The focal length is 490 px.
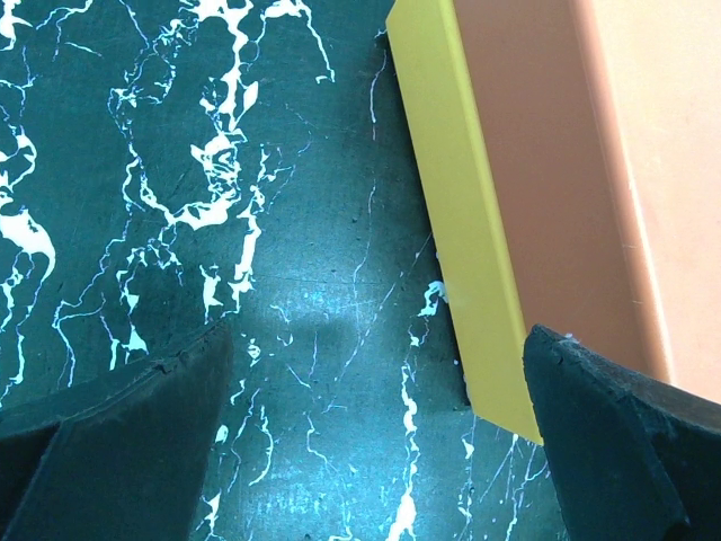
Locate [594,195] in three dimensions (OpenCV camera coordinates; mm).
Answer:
(74, -24, 149)

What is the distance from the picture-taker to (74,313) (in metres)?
0.24

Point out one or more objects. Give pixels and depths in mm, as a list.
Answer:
- orange drawer box (592,193): 150 mm

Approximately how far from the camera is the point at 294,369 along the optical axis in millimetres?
259

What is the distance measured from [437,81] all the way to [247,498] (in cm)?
22.8

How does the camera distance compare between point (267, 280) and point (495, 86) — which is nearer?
point (495, 86)

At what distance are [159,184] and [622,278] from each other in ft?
0.70

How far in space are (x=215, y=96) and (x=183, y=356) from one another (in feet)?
0.61

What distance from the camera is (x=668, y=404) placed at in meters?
0.08

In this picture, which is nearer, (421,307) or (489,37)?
(489,37)

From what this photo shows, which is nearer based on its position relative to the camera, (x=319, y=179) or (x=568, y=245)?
(x=568, y=245)

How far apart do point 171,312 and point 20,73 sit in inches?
5.24

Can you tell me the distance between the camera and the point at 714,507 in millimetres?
62

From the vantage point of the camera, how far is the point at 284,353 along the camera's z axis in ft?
0.85

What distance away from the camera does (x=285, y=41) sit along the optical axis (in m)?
0.27

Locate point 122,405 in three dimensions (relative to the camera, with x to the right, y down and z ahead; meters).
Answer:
(-0.042, 0.024, 0.088)

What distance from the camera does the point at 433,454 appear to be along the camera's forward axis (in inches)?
10.79

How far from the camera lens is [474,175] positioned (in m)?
0.22
